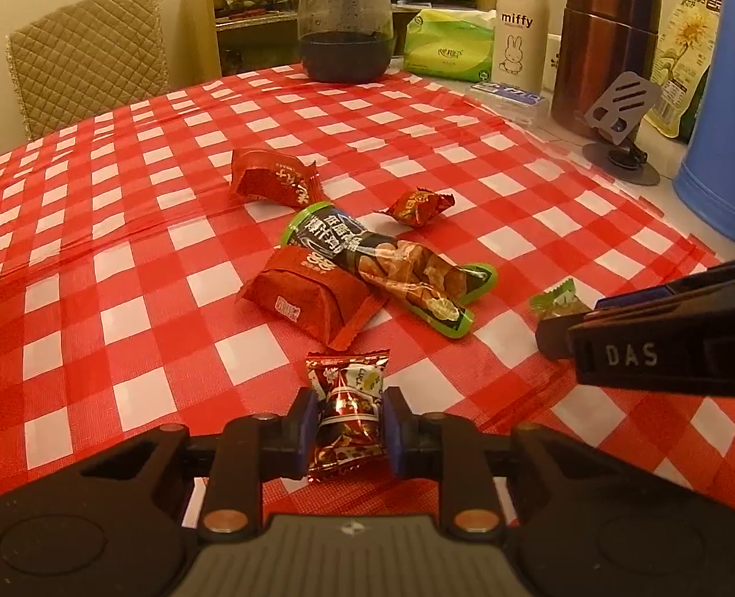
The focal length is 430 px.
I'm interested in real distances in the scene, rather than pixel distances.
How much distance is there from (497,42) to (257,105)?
0.302 meters

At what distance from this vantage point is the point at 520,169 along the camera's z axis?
327 millimetres

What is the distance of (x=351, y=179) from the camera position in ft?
1.005

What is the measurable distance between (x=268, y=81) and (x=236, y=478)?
564 mm

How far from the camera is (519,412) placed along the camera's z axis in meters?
0.168

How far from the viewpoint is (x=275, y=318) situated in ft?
0.676

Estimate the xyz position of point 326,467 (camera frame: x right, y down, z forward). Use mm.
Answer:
(-14, 59, 140)

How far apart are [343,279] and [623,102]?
1.079ft

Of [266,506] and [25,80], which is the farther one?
[25,80]

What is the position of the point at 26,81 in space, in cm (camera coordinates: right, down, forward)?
(-85.1, -54.5, 71.0)

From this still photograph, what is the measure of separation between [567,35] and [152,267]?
1.526ft

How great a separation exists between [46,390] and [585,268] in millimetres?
309

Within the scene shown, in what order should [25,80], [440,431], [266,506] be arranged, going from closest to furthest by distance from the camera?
1. [440,431]
2. [266,506]
3. [25,80]

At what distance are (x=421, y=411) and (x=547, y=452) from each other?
9.1 centimetres

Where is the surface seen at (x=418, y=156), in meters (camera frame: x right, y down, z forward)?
(0.042, -0.116, 0.335)

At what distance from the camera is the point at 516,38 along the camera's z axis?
1.376ft

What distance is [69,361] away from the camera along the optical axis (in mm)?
181

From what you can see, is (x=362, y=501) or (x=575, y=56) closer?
(x=362, y=501)

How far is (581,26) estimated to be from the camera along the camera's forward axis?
34.8 cm

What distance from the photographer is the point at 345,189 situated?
29.6 cm

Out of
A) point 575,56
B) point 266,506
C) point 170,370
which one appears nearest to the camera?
point 266,506

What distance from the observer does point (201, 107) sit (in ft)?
1.448

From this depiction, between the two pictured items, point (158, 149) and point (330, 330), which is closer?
point (330, 330)
